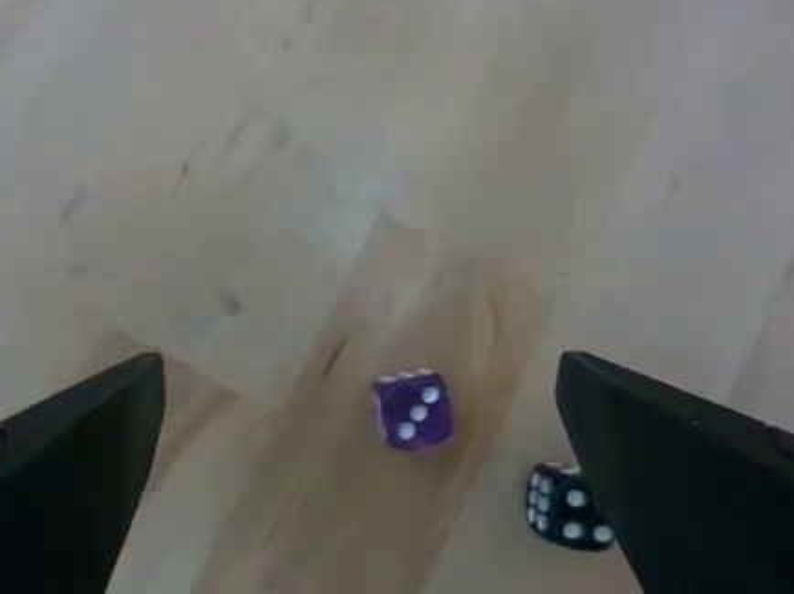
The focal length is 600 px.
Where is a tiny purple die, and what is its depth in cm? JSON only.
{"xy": [410, 393], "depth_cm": 11.6}
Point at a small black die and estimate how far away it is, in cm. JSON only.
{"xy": [566, 519], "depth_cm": 11.4}
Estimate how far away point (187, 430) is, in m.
0.124
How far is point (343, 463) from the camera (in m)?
0.125
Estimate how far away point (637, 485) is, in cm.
8.5
